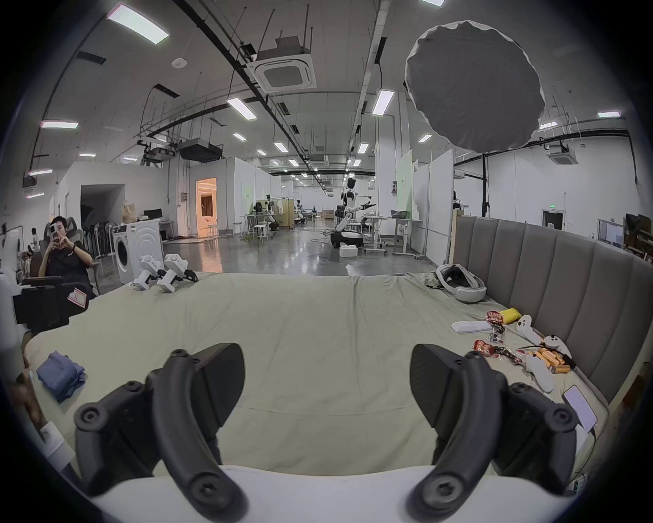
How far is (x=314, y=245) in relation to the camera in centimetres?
465.0

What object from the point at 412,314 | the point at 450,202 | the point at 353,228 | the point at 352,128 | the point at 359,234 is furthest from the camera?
the point at 352,128

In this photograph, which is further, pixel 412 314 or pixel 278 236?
pixel 278 236

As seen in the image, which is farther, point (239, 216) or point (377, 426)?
point (239, 216)

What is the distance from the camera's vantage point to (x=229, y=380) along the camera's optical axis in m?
0.078

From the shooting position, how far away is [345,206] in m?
4.151

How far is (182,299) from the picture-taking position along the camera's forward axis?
680 millimetres

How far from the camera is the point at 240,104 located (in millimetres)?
3148

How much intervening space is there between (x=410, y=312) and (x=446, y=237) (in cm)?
232.7

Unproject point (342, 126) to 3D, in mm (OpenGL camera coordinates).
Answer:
(603, 5198, -6247)

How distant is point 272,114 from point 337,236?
13.013 ft

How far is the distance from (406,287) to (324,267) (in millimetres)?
2210

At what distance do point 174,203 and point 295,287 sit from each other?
7.661m

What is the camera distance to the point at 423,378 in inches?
3.27

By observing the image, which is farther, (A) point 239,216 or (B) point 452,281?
(A) point 239,216

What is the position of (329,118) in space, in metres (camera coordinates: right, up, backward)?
(0.091, 5.301, -5.899)

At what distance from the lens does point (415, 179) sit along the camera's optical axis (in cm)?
369.2

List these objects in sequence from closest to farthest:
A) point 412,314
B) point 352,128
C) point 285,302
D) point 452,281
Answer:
point 412,314 → point 285,302 → point 452,281 → point 352,128

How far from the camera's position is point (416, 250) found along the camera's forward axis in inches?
149.34

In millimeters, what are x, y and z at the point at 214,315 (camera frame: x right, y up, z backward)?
(-389, -185, -587)

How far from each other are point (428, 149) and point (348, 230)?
5.053 metres

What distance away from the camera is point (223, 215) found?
6.508 meters

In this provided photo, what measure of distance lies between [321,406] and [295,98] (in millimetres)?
7603
